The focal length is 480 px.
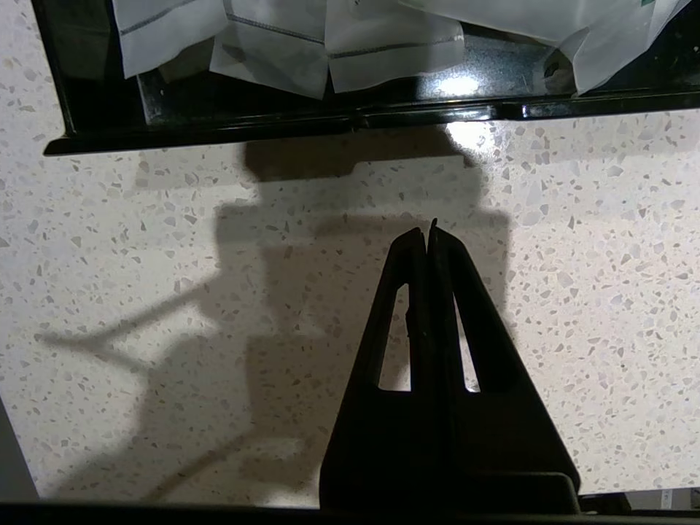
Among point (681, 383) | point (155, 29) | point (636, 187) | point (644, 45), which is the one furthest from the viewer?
point (681, 383)

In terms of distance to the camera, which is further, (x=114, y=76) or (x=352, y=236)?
(x=352, y=236)

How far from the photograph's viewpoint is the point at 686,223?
18.0cm

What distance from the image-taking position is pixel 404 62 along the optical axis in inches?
5.69

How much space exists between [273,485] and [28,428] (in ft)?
0.394

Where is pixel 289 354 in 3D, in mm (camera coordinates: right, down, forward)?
(-27, 40, 213)

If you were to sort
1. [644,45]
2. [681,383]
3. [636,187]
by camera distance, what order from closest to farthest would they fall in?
[644,45]
[636,187]
[681,383]

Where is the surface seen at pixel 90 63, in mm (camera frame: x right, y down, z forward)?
(-76, -59, 146)

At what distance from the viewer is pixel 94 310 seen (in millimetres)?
215

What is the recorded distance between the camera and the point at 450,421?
0.077 metres

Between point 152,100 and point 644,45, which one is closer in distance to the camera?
point 644,45

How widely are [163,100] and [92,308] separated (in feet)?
0.330

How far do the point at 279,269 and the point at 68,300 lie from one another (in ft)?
0.310

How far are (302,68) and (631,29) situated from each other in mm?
100

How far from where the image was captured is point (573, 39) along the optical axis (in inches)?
5.27

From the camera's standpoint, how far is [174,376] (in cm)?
22.2

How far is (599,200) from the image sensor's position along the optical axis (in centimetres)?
18.1

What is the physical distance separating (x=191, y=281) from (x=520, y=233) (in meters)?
0.139

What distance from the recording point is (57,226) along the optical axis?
205 mm

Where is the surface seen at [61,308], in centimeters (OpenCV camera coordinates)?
(-12.6, 2.0, 21.6)

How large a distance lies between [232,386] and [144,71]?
5.26 inches

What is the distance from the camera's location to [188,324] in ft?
0.699

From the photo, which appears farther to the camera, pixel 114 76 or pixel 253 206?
pixel 253 206
